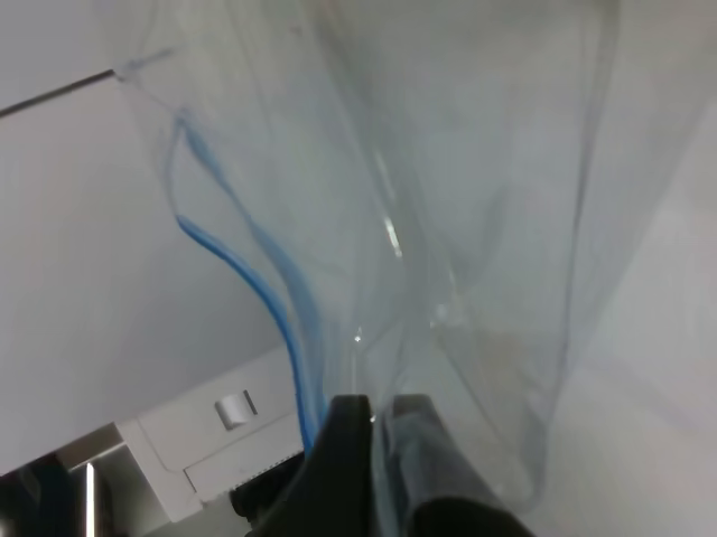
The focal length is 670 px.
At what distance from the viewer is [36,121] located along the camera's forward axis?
0.472 metres

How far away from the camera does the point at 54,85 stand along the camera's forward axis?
1.533 ft

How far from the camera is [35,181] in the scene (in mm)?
492

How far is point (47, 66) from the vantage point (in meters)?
0.460

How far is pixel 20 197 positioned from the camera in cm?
49.5

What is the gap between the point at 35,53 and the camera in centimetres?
45.3

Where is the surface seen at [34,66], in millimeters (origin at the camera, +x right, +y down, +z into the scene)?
(-216, -139, 457)

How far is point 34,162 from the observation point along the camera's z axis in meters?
0.486

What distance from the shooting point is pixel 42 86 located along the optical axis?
1.529 feet

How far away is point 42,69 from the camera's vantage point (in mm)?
460
